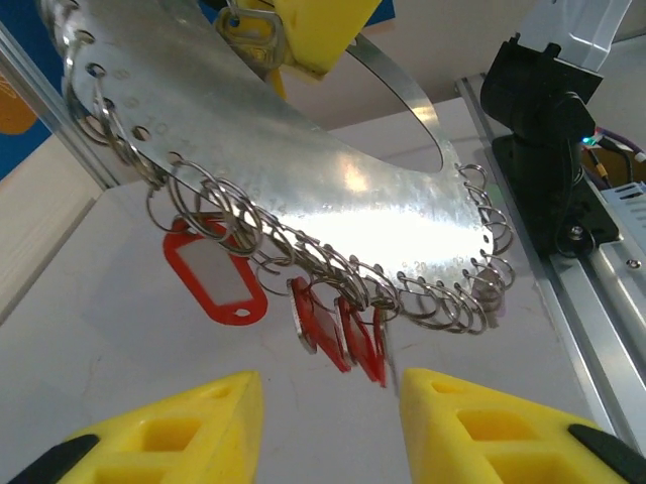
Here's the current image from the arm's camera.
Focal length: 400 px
The red tag at (213, 277) lies roughly 2 inches from the fingertips.
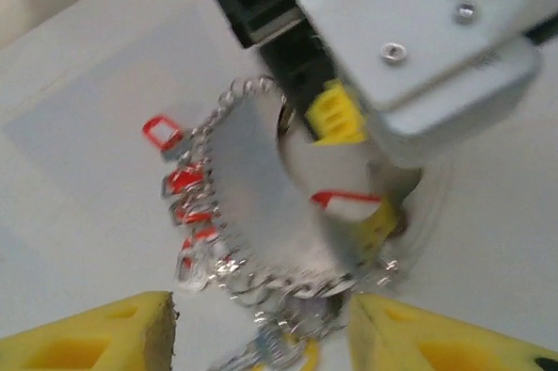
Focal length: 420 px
The yellow tag at (259, 367) lies roughly 4 inches from the fingertips.
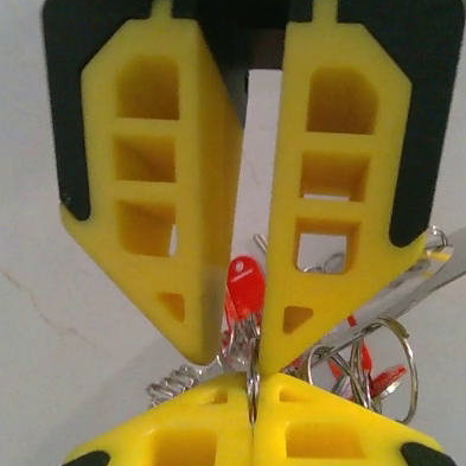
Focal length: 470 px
The long silver key at (460, 248) lies roughly 8 inches from the fingertips.
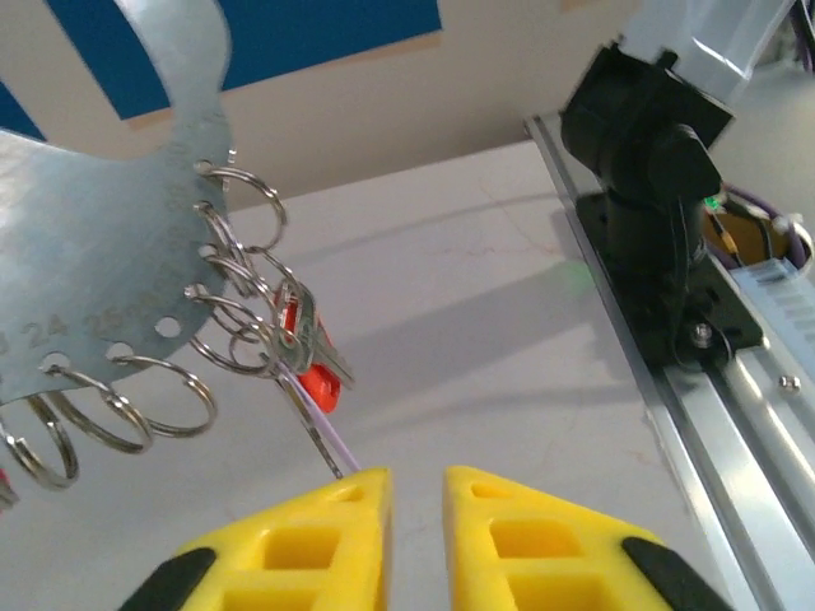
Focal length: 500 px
The aluminium rail at (751, 407) lies roughly 10 inches from the fingertips.
